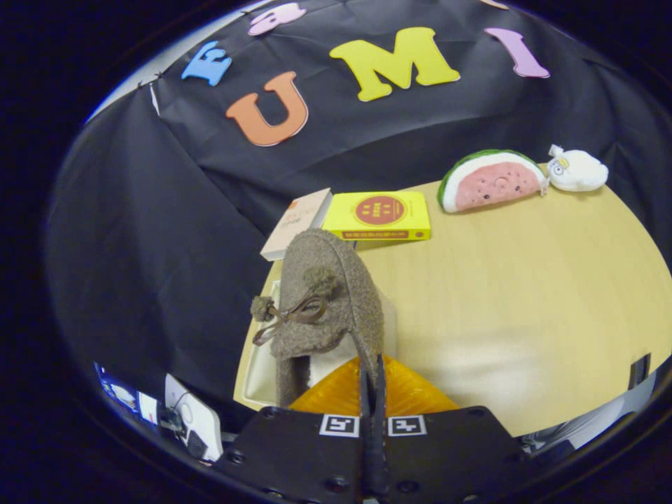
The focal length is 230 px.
farther from viewpoint the beige book at (297, 222) vs the wooden table at (529, 293)	The beige book.
distance from the yellow book at (379, 215) to the wooden table at (529, 293)	407 mm.
camera range to the white storage box at (255, 381)	301 mm.
more distant of the yellow book at (379, 215) / the point at (467, 179)	The yellow book at (379, 215).
